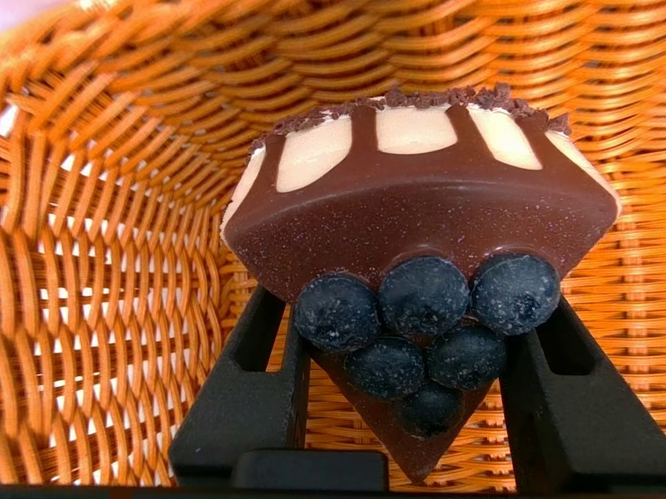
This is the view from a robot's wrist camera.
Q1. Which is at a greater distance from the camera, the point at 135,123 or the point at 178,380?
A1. point at 178,380

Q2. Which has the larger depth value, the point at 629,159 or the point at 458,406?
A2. point at 629,159

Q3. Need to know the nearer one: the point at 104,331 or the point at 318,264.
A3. point at 318,264

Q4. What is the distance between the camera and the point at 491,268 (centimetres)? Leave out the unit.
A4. 7.6

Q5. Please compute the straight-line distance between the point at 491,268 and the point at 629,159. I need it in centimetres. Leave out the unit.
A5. 10.6

